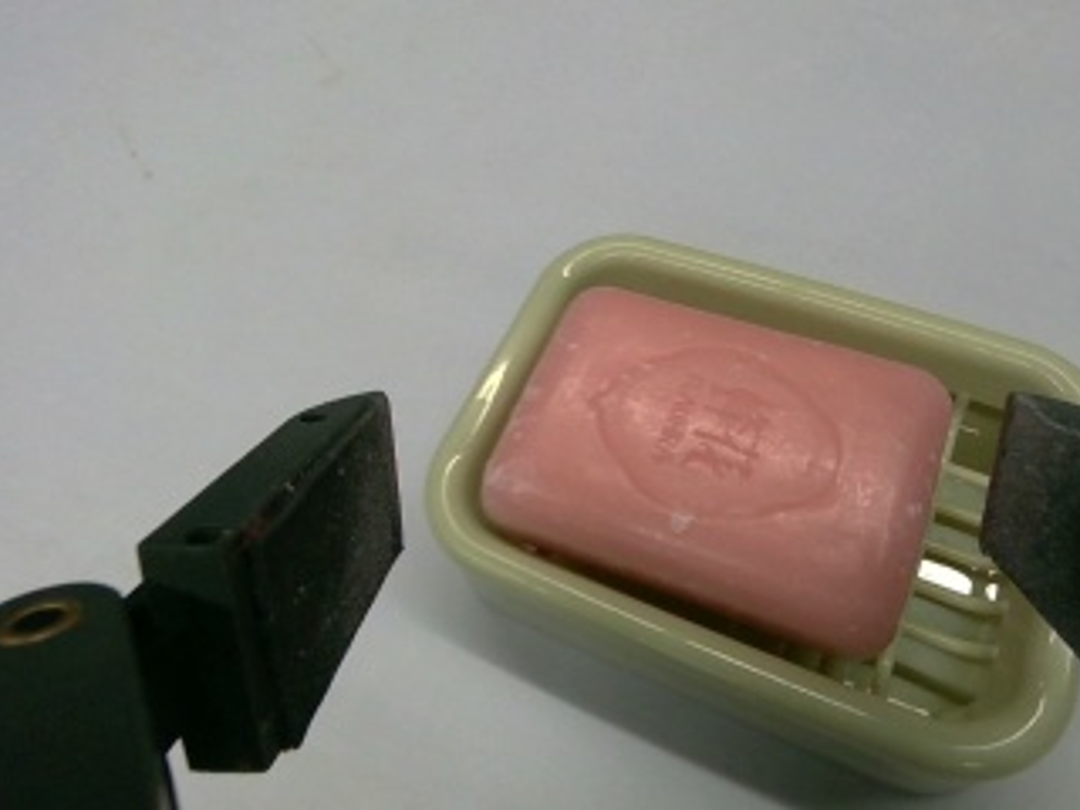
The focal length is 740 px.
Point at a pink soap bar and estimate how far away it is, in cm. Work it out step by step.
Pixel: (713, 464)
Edge pixels: (519, 404), (926, 526)
Apparent span = sqrt((926 - 519)**2 + (526 - 404)**2) = 425 px
Physical span ~ 7.5 cm
Distance from the camera = focal length * physical span / apparent span = 740 * 7.5 / 425 = 13.1 cm
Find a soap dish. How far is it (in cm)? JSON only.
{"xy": [936, 717], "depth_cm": 12.2}
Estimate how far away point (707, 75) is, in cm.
24.2
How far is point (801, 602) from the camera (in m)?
0.119
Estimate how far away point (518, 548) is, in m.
0.139
